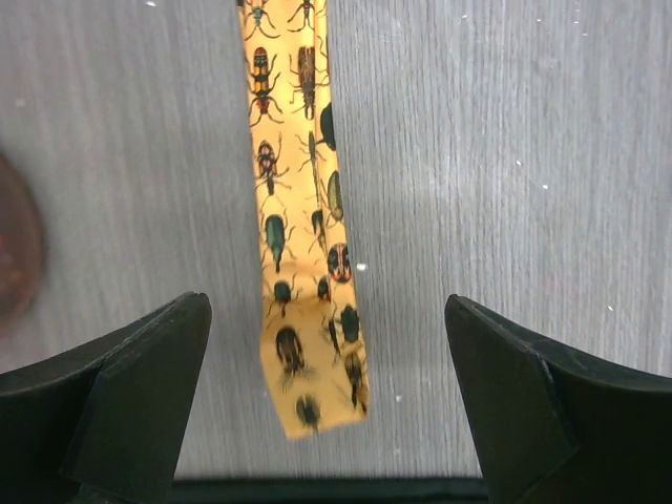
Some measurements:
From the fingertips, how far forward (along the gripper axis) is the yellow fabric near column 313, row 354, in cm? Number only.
0.5
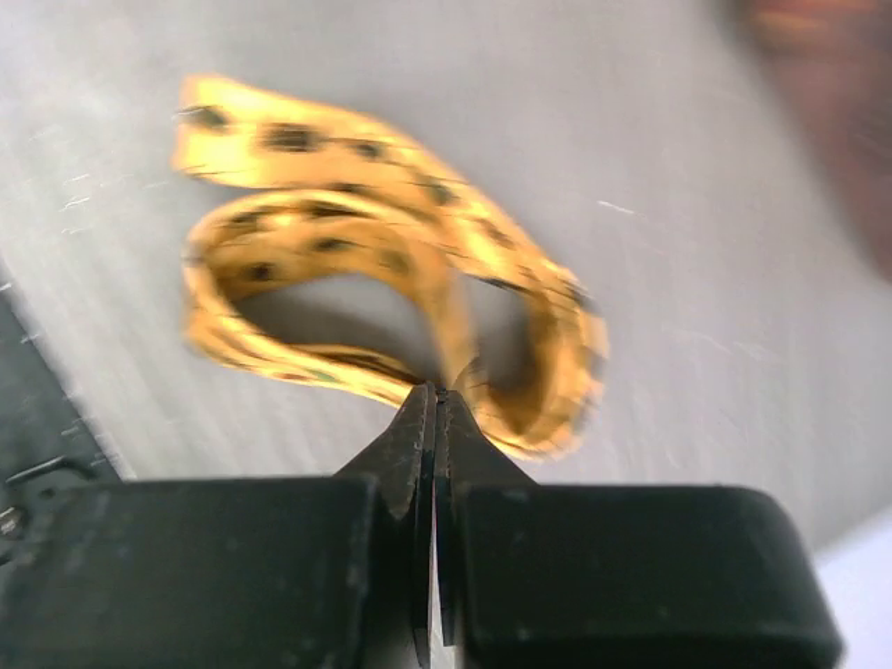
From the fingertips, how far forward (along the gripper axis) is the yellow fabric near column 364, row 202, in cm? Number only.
10.6
